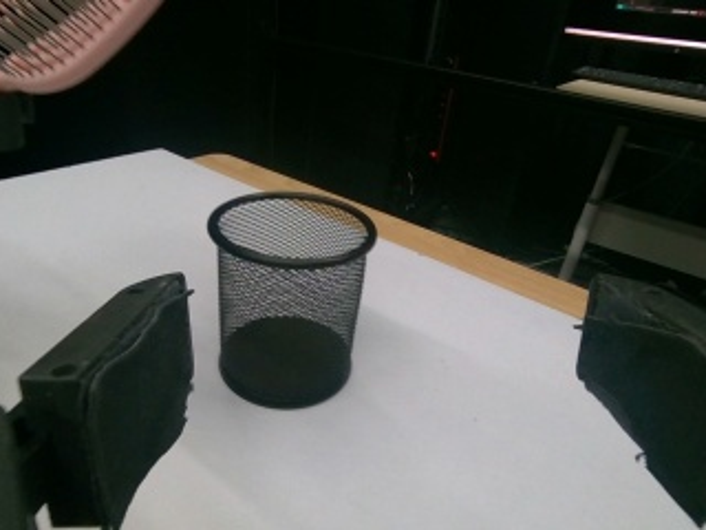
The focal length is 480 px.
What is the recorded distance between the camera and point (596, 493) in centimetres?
24.7

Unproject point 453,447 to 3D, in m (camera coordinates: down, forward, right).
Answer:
(0.099, 0.262, 0.055)

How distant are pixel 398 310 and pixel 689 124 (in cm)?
83.1

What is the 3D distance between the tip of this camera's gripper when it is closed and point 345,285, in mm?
135

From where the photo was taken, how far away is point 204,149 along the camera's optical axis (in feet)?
4.925

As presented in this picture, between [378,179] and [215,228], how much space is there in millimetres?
1425

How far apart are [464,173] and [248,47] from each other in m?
0.985

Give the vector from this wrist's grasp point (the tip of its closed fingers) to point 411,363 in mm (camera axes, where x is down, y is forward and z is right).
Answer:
(58, 206, 32)

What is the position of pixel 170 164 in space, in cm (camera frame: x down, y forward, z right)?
(-12.5, 59.1, -22.7)

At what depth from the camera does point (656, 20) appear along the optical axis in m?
1.280

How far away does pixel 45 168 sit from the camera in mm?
1173

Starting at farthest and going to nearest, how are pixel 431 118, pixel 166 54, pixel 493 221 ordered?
pixel 431 118
pixel 493 221
pixel 166 54

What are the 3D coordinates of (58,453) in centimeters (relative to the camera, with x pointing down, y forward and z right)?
(2.4, 6.0, -3.8)

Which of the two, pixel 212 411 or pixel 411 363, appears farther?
pixel 411 363

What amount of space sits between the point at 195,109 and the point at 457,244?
115.7cm

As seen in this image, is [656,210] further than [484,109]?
No

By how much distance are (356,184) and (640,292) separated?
5.208 ft

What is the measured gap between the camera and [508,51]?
1585 mm

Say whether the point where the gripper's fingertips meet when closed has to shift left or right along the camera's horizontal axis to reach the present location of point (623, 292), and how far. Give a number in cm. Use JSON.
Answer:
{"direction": "right", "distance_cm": 4.1}

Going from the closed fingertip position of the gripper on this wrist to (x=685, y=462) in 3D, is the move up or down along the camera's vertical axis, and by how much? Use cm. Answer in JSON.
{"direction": "down", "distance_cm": 2.3}

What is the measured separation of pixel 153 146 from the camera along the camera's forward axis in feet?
4.495

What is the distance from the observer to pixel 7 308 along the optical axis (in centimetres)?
31.7

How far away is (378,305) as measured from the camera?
0.373m

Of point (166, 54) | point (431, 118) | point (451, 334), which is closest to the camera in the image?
point (451, 334)

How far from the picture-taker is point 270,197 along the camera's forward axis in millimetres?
288

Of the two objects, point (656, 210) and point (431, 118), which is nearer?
point (656, 210)
